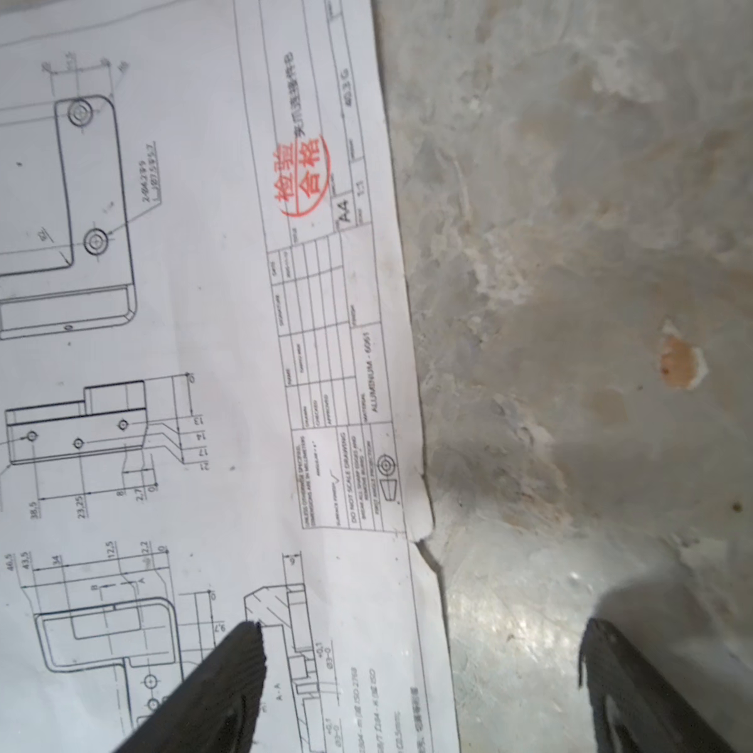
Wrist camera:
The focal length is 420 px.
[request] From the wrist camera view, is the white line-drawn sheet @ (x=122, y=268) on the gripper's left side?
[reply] yes
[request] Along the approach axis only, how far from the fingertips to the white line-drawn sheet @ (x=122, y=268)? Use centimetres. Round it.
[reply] 8 cm
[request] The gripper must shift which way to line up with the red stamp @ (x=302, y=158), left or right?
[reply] left
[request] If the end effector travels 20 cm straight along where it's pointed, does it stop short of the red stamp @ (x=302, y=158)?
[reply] no
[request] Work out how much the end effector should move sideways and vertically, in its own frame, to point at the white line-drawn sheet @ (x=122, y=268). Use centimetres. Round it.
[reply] left by 10 cm; up by 6 cm
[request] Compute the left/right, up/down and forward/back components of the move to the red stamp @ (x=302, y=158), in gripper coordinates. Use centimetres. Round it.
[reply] left by 3 cm; up by 9 cm; forward by 8 cm
